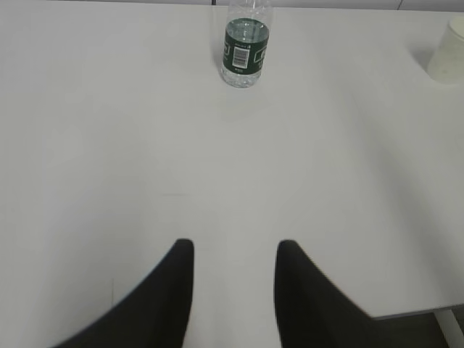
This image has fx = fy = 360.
Before approaching the bottle, how far must I move horizontally and vertically to be lined up? Answer: Just 19 millimeters right and 83 millimeters up.
If the gripper moves 600 millimeters in the direction it points, is it still short of the bottle, or not? (yes/no) Answer: No
